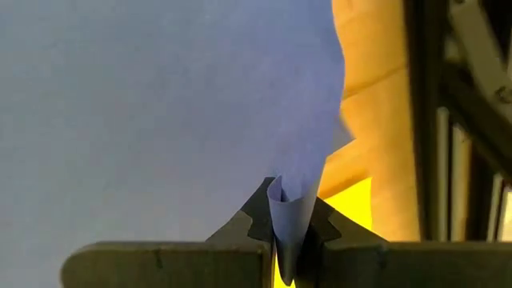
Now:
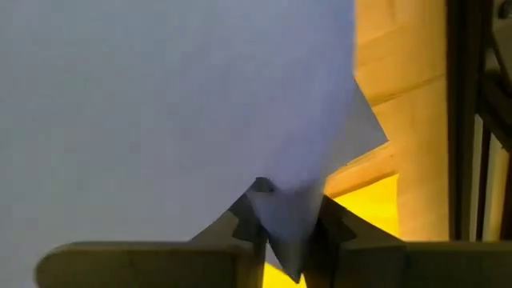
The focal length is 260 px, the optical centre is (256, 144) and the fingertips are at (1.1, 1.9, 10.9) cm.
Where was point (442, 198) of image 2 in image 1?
[411, 197]
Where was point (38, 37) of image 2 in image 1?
out of view
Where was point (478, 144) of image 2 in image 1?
[442, 139]
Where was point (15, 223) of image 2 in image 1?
out of view
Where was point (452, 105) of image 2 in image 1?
[414, 99]
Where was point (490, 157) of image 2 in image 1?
[454, 153]
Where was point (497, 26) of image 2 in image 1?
[454, 11]
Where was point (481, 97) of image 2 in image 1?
[443, 91]
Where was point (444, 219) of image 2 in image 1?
[414, 219]
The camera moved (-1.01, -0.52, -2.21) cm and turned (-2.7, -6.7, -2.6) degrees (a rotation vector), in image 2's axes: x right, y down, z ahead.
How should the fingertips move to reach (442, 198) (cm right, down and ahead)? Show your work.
Match in image 1: (411, 197)
Lens distortion: small
Corrected for the turn = (411, 197) rotated by (2.7, 6.7, 2.6) degrees = (451, 196)
Parallax in x = 451 - 442 = 9 px, too small to triangulate
Depth by eye ≈ 22.5 cm
Right of the camera ≈ 16.3 cm
Down from the camera ≈ 4.7 cm
From the fingertips = (right, down, depth) - fingertips = (16.3, 4.7, 22.5) - (1.1, 1.9, 10.9) = (15.2, 2.8, 11.6) cm
Between the fingers? no
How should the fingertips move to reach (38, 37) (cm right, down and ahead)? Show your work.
Match in image 1: out of view, so can't triangulate
Depth by eye ≈ 12.6 cm
Right of the camera ≈ -10.7 cm
Down from the camera ≈ -5.3 cm
From the fingertips = (right, down, depth) - fingertips = (-10.7, -5.3, 12.6) - (1.1, 1.9, 10.9) = (-11.8, -7.2, 1.7) cm
Between the fingers? no
